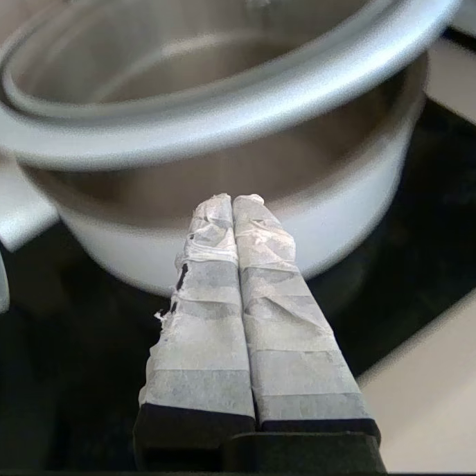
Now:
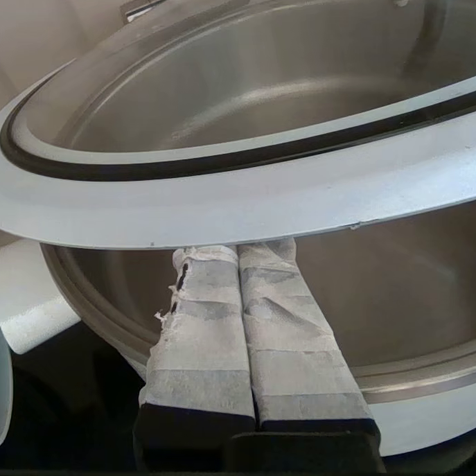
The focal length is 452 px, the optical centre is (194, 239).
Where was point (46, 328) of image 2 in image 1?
[29, 225]
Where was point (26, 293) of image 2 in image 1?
[11, 200]
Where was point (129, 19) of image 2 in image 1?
out of view
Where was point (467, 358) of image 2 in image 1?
[294, 196]
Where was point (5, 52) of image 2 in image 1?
out of view
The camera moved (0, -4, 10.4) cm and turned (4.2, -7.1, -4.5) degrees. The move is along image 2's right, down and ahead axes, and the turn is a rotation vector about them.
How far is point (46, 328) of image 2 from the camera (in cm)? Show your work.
Match in image 1: (29, 225)
Lens distortion: small
With the camera's turn undone = (29, 225) rotated by (-4.2, 7.1, 4.5) degrees = (90, 248)
Parallax in y = 248 − 328 = -80 px
Pixels from centre = 248 − 239 = 9 px
Depth = (focal length × move down − pixels from centre × move ahead) ÷ parallax = (452 × (-4) − 9 × 10.4) ÷ (-80) = (-1808 − 93.6) ÷ (-80) = -1901.6 ÷ (-80) = 23.8 cm
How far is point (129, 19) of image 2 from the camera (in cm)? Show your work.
Match in image 1: out of view, so can't triangulate
Estimated depth ≈ 37.0 cm
